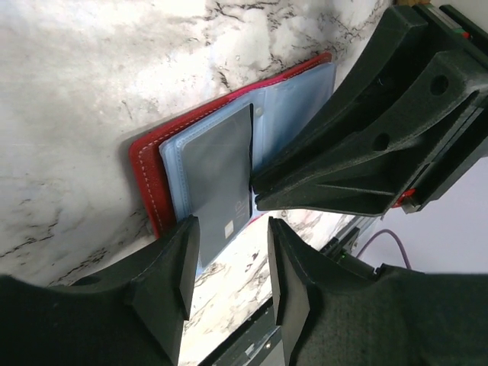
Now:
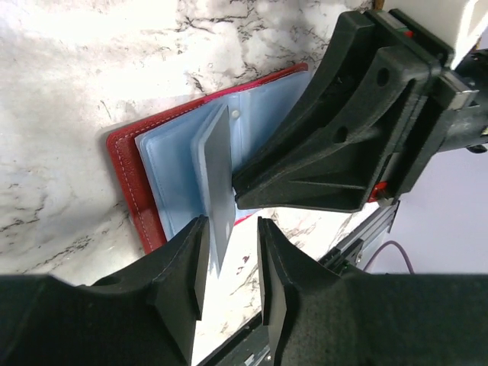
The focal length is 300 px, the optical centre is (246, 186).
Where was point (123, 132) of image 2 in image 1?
[147, 139]
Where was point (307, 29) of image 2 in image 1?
[334, 16]
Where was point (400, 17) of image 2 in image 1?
[455, 15]
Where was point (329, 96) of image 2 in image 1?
[364, 97]
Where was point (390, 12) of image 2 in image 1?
[440, 8]
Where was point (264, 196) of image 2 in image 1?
[287, 198]
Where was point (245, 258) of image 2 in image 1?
[254, 256]
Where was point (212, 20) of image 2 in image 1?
[243, 6]
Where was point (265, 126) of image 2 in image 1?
[287, 123]
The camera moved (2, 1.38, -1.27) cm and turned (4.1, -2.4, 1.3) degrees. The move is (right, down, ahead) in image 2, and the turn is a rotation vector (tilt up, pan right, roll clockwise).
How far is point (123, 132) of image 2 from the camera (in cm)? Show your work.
Match in image 1: (147, 139)
Lens distortion: small
Corrected for the turn = (147, 139) rotated by (-4.1, 2.4, -1.3) degrees = (161, 163)
Parallax in x = 161 − 123 = 38 px
Pixels from centre = 161 − 246 = -85 px
Depth = (focal length × move right − pixels from centre × move ahead) / parallax = (300 × 2 − (-85) × (-1.27)) / 38 = (600 − 107.95) / 38 = 492.05 / 38 = 12.9 cm
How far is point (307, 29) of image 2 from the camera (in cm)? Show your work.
Match in image 1: (334, 16)
Lens distortion: small
Corrected for the turn = (334, 16) rotated by (-4.1, 2.4, -1.3) degrees = (341, 39)
Parallax in x = 341 − 307 = 34 px
Pixels from centre = 341 − 246 = 95 px
Depth = (focal length × move right − pixels from centre × move ahead) / parallax = (300 × 2 − 95 × (-1.27)) / 34 = (600 − (-120.65)) / 34 = 720.65 / 34 = 21.2 cm
